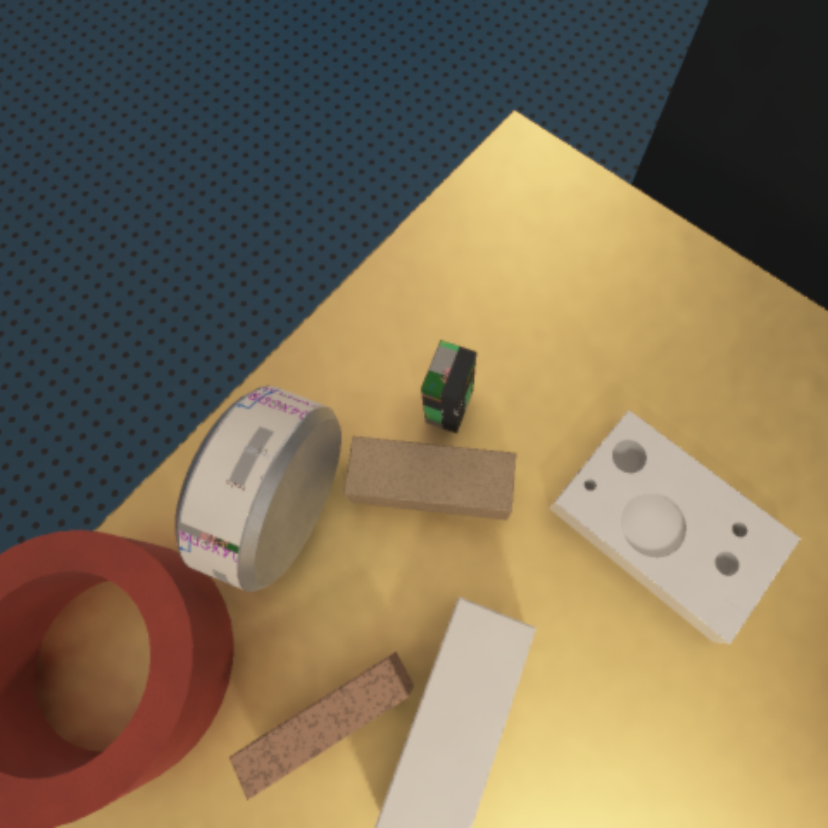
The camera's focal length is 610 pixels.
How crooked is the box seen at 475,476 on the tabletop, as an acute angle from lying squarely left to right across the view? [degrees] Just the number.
7
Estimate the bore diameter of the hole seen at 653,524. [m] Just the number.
0.030
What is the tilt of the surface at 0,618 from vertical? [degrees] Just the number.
0
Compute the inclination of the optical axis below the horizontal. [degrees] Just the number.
72
